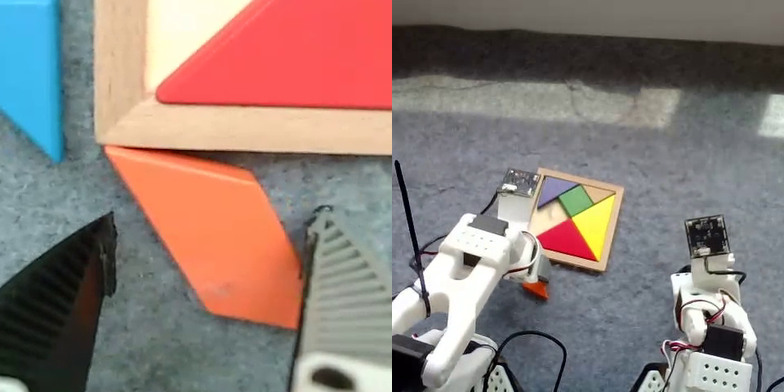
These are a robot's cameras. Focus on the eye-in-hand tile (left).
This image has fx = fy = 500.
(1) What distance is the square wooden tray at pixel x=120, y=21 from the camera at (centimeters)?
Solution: 9.6 centimeters
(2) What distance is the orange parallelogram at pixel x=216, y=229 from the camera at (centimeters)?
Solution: 11.3 centimeters
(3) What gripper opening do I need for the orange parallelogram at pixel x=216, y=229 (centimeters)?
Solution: 2.6 centimeters
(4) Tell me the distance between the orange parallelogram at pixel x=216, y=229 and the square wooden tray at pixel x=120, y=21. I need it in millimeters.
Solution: 50 millimeters
